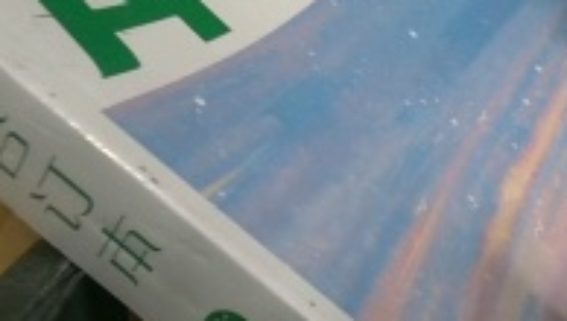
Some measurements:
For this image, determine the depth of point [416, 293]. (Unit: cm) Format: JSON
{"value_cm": 8.7}
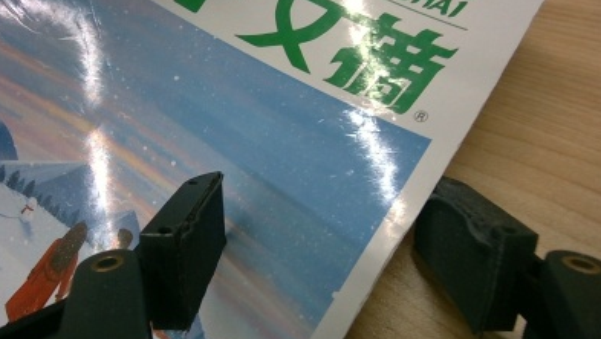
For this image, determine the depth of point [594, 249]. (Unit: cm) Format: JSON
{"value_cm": 9.6}
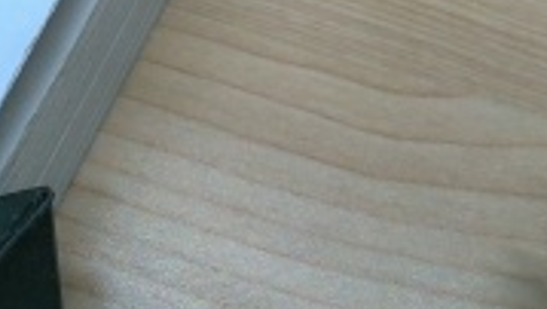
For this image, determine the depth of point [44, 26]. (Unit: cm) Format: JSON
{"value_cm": 9.9}
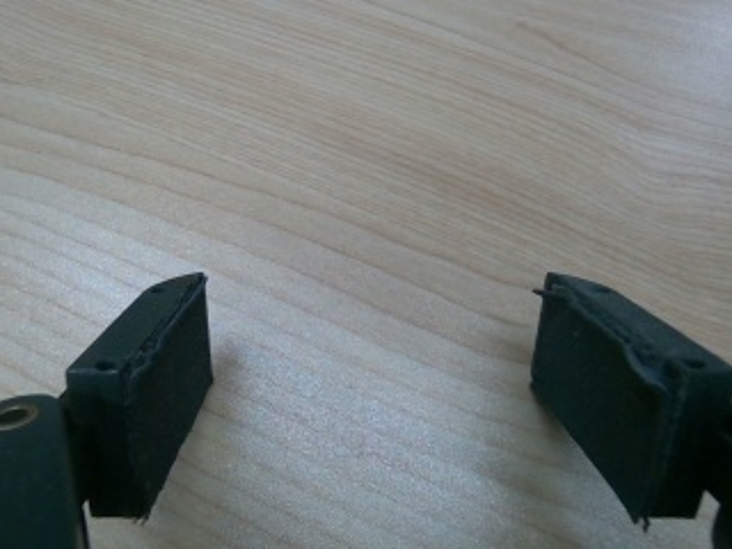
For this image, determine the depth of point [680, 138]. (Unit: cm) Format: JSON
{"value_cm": 14.4}
